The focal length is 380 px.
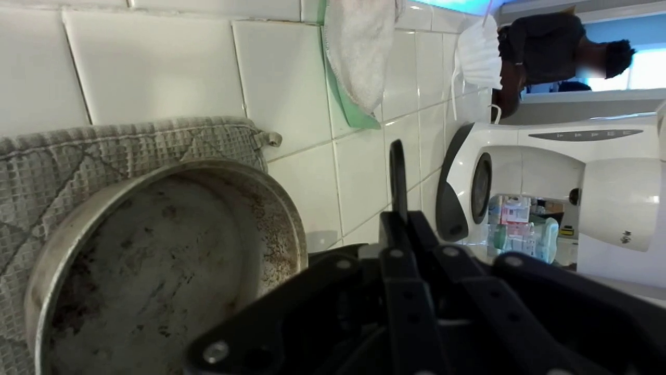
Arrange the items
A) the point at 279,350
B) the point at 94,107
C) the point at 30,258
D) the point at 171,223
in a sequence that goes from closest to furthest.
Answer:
1. the point at 279,350
2. the point at 30,258
3. the point at 94,107
4. the point at 171,223

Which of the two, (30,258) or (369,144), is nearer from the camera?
(30,258)

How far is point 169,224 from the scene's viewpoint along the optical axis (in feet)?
0.790

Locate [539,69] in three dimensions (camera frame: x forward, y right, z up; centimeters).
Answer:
(262.8, 140.4, 83.4)

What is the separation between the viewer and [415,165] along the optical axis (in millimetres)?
577

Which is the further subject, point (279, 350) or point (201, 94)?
point (201, 94)

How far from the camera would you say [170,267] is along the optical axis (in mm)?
244

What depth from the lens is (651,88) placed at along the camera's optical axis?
419.1 centimetres

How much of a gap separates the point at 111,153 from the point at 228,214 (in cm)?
8.8

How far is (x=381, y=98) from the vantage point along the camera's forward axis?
0.451 m

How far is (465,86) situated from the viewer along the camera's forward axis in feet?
2.419

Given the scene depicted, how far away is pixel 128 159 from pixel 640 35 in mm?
5583

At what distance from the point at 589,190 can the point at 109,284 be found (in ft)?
2.130

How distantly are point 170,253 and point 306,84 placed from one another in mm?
194

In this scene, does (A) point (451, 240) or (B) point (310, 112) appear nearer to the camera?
(B) point (310, 112)

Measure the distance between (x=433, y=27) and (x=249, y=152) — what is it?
1.386ft

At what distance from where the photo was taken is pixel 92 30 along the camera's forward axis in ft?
0.676

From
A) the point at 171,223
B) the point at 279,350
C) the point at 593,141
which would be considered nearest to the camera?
the point at 279,350

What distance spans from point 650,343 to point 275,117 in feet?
0.933

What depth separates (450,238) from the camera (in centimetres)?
71.8

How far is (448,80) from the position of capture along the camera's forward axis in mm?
661

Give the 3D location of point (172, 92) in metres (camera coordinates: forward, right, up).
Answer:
(0.246, -0.105, 0.063)

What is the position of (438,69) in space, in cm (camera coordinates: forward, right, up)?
(61.9, 16.7, 19.6)
